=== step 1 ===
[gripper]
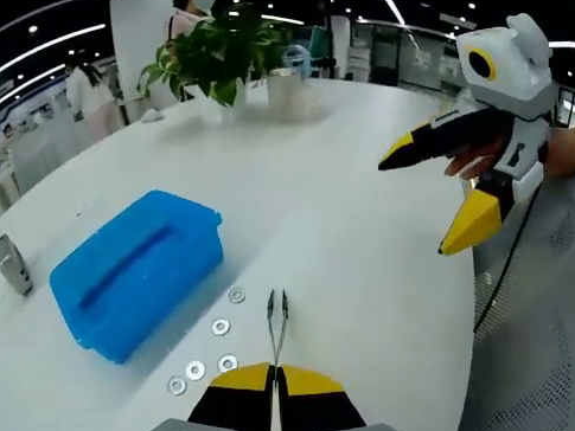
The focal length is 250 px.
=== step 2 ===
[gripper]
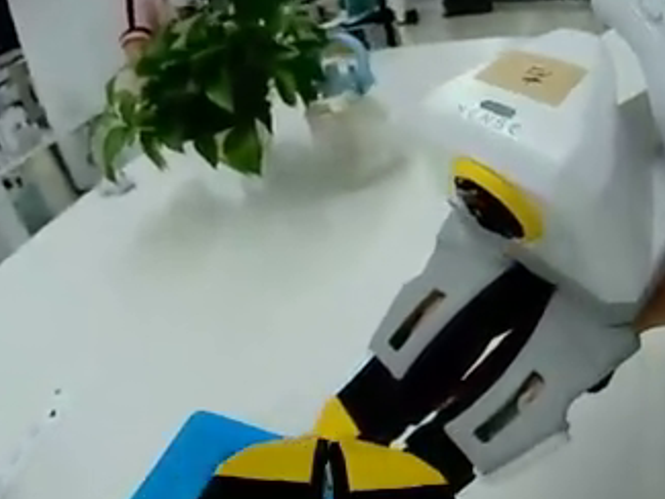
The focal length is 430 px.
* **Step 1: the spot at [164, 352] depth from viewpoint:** 17 cm
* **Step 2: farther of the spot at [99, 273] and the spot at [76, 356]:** The spot at [99, 273]
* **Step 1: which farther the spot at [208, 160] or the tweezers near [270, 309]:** The spot at [208, 160]
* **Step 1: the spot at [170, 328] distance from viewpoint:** 19 cm
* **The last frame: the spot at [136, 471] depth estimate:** 32 cm
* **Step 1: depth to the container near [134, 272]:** 23 cm
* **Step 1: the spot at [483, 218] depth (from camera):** 12 cm
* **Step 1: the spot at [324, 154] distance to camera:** 45 cm
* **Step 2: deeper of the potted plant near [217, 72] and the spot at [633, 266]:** The potted plant near [217, 72]
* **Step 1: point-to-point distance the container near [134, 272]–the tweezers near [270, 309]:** 16 cm
